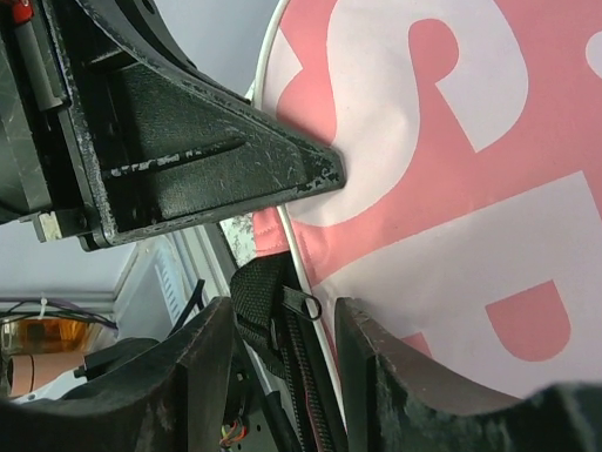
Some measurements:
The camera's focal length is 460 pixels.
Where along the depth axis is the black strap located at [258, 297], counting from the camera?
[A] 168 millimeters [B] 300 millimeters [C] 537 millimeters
[A]
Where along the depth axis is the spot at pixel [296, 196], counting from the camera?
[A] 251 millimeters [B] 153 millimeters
[B]
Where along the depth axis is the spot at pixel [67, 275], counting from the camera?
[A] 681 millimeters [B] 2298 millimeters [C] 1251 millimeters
[A]
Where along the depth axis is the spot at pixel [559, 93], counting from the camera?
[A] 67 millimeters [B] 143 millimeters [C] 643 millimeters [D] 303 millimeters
[B]
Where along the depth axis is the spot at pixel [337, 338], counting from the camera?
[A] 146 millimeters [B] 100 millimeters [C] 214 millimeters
[A]
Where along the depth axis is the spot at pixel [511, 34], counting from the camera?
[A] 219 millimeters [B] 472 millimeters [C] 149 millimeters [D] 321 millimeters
[C]
